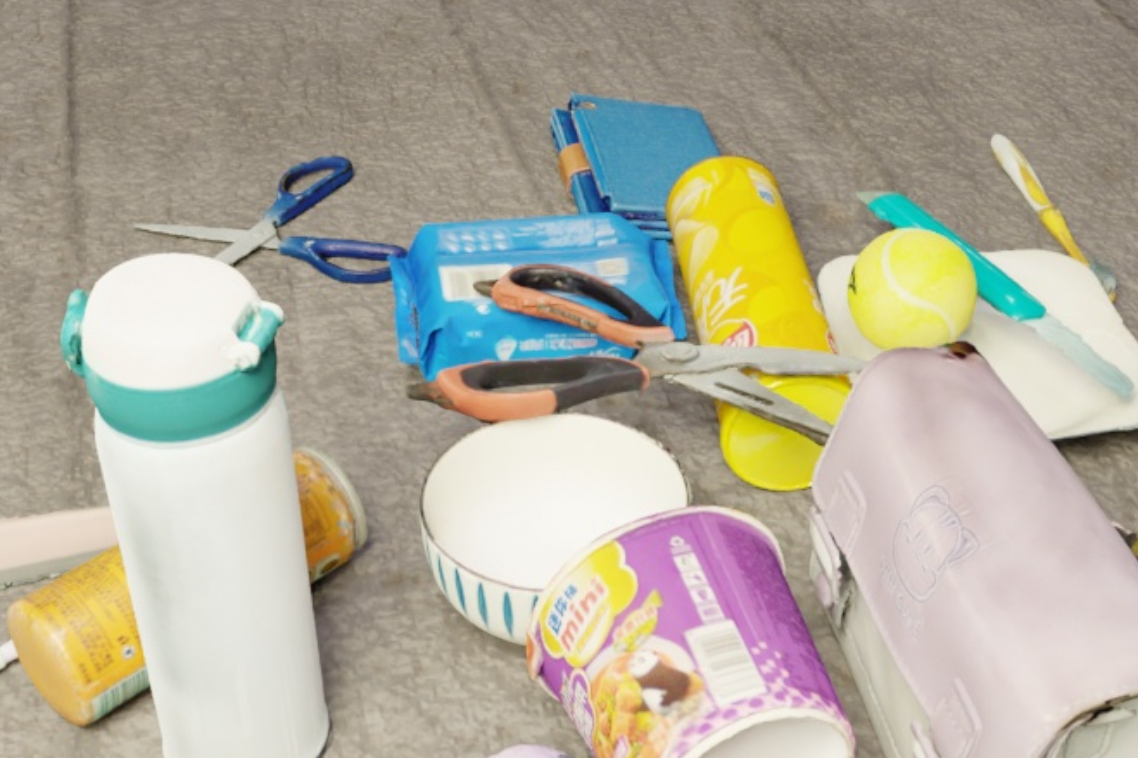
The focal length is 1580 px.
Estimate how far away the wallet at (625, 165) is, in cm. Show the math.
Edges: (557, 152), (719, 152)
Real size parallel to the image plane ~ 10.1 cm
Apparent size = 719 - 557 = 162 px
Distance from the camera = focal length * real size / apparent size = 1580 * 10.1 / 162 = 98.5 cm
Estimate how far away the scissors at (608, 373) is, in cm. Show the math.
Edges: (406, 393), (821, 420)
Real size parallel to the image plane ~ 19.5 cm
Apparent size = sqrt((821 - 406)**2 + (420 - 393)**2) = 416 px
Distance from the camera = focal length * real size / apparent size = 1580 * 19.5 / 416 = 74.1 cm
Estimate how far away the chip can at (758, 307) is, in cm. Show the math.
Edges: (724, 155), (802, 489)
Real size parallel to the image plane ~ 18.2 cm
Apparent size = sqrt((802 - 724)**2 + (489 - 155)**2) = 343 px
Distance from the camera = focal length * real size / apparent size = 1580 * 18.2 / 343 = 83.8 cm
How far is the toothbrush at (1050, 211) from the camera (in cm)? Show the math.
Edges: (991, 136), (1116, 297)
Real size parallel to the image plane ~ 12.7 cm
Apparent size = sqrt((1116 - 991)**2 + (297 - 136)**2) = 204 px
Distance from the camera = focal length * real size / apparent size = 1580 * 12.7 / 204 = 98.4 cm
